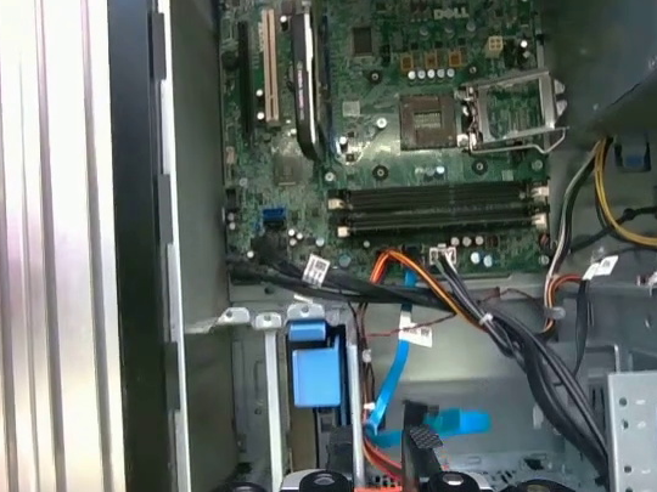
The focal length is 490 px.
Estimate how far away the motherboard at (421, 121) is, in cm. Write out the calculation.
Real size ~ 24.4 cm
Endpoints: (223, 121), (554, 121)
Size in the image = 554 - 223 = 331 px
Depth = focal length * real size / size in the image = 490 * 24.4 / 331 = 36.1 cm
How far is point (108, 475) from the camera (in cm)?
38.8
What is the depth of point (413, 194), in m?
0.358
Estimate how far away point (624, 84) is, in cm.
26.2
